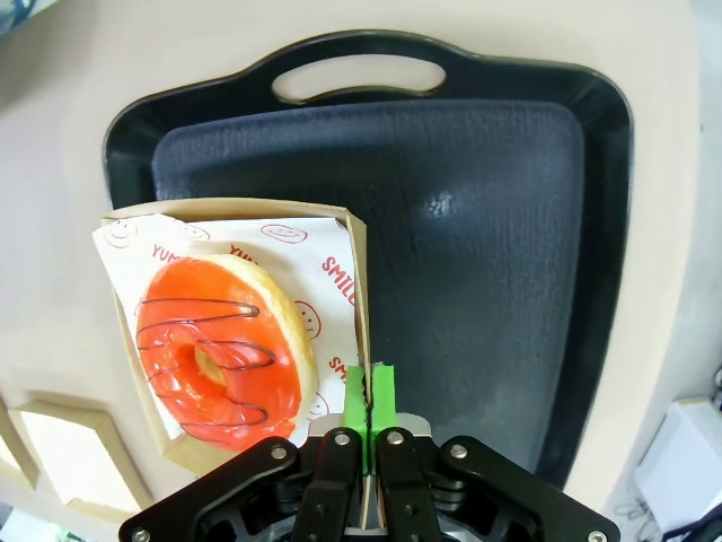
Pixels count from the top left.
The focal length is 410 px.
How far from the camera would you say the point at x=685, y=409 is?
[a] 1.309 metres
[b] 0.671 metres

[a] 1.309 metres

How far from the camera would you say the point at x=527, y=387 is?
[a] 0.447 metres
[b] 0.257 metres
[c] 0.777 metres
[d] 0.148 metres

[b] 0.257 metres

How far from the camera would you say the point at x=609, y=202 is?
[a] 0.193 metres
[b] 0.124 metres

[a] 0.193 metres

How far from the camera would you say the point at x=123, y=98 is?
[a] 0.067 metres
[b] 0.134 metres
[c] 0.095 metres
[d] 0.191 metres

[d] 0.191 metres

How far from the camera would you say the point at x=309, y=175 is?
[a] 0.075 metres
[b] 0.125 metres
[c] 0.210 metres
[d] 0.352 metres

[c] 0.210 metres

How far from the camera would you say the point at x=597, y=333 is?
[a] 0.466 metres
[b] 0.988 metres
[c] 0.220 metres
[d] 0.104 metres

[c] 0.220 metres

